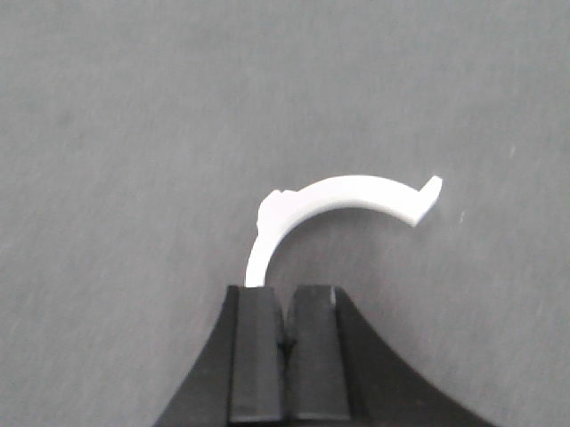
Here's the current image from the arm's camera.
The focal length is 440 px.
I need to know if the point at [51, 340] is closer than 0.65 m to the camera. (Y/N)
Y
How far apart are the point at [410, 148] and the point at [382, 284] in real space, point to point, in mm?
Approximately 96 mm
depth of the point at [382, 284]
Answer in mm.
Approximately 256 mm
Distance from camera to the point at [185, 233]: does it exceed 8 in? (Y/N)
Y
